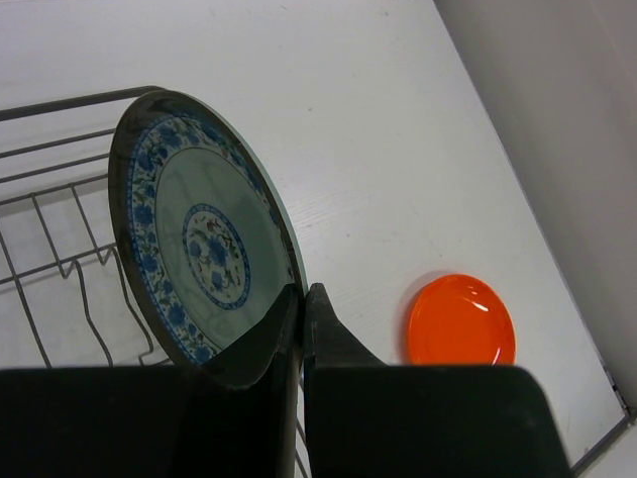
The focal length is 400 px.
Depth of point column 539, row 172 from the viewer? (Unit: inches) I'd say 22.8 inches.
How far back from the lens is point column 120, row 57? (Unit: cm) I'd estimate 40.2 centimeters.
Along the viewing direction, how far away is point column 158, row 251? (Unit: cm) Estimated at 20.3 centimeters.
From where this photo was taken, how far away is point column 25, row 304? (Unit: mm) Close to 329 millimeters.
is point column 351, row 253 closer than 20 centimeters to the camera no
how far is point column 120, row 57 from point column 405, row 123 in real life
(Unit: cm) Around 33.3 centimeters, point to point.
